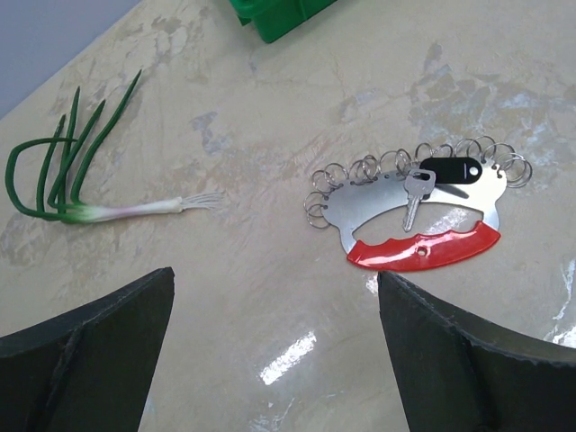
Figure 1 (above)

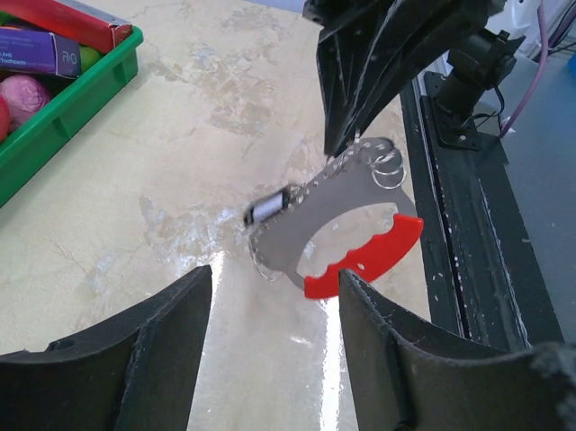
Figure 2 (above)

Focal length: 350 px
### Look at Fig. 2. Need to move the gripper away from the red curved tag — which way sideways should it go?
Left

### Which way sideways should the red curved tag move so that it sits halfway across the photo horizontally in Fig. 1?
Left

